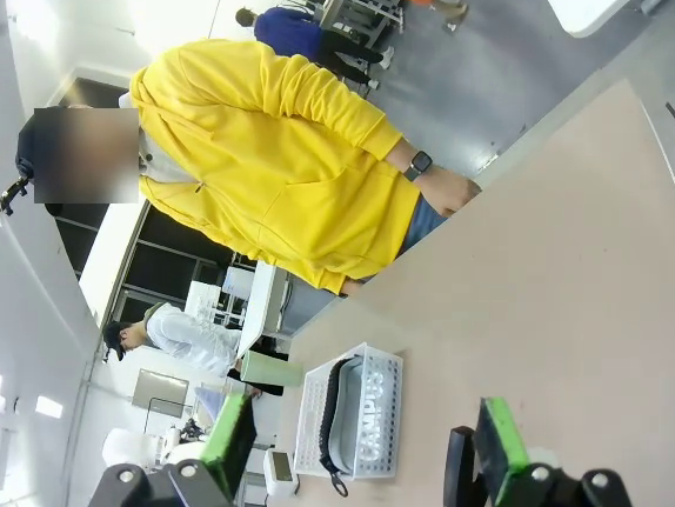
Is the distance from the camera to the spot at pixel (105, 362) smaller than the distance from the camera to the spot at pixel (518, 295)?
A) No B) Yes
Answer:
A) No
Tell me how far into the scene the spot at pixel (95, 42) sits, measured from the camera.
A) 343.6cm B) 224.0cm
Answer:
A) 343.6cm
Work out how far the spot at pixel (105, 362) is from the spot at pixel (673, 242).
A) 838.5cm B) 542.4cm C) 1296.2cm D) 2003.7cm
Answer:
B) 542.4cm
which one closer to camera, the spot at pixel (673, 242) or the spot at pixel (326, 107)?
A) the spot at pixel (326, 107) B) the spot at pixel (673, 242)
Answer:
B) the spot at pixel (673, 242)
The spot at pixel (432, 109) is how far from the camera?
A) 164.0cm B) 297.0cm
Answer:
B) 297.0cm
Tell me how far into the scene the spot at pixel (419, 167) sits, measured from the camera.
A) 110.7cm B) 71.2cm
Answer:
B) 71.2cm
